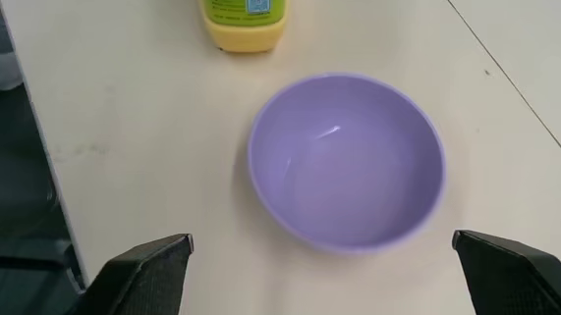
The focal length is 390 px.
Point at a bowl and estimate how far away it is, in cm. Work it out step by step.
Location: (345, 164)
Edge pixels: (249, 172), (443, 154)
Apparent span = sqrt((443 - 249)^2 + (172 - 154)^2) = 195 px
Real span ≈ 13.2 cm
Depth = focal length * real span / apparent span = 390 * 13.2 / 195 = 26.4 cm
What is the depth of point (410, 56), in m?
0.343
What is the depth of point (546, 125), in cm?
33.7
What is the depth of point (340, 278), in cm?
25.8
